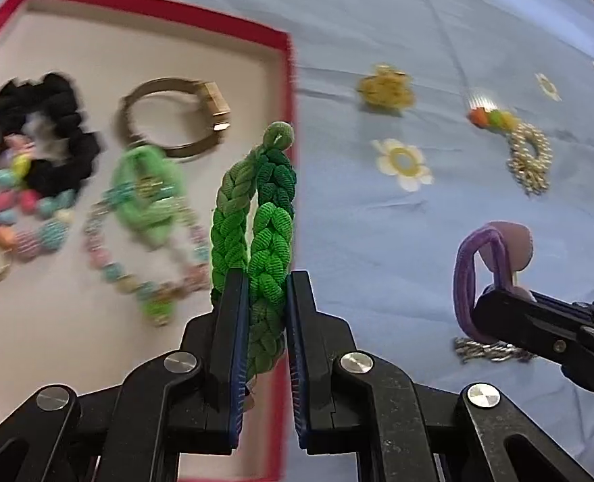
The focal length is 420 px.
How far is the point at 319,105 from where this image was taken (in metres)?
0.290

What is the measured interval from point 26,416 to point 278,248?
8.3cm

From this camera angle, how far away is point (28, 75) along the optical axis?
0.211 m

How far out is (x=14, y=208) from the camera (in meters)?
0.178

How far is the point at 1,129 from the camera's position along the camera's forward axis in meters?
0.178

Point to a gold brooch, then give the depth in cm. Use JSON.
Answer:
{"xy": [384, 88], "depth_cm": 30.1}

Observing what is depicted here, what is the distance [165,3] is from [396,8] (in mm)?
259

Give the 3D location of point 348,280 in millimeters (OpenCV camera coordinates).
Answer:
(29, 23, 235)

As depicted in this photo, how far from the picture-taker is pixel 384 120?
0.308 metres

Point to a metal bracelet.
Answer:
(176, 117)

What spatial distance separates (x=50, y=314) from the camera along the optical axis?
168 mm

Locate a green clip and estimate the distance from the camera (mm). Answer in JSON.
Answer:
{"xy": [149, 192], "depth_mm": 198}

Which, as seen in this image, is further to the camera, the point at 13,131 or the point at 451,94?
the point at 451,94

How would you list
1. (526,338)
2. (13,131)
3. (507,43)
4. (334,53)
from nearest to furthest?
(526,338) < (13,131) < (334,53) < (507,43)

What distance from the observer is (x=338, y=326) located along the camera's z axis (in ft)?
0.325

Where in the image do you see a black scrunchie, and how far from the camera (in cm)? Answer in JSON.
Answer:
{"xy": [47, 130], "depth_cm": 19.9}

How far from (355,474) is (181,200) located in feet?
0.540

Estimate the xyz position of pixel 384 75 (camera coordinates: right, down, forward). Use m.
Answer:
(0.070, -0.126, 0.300)

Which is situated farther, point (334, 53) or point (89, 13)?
point (334, 53)

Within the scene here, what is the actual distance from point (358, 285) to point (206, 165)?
0.112 meters

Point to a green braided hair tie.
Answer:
[261, 219]

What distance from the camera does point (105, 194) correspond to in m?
0.198
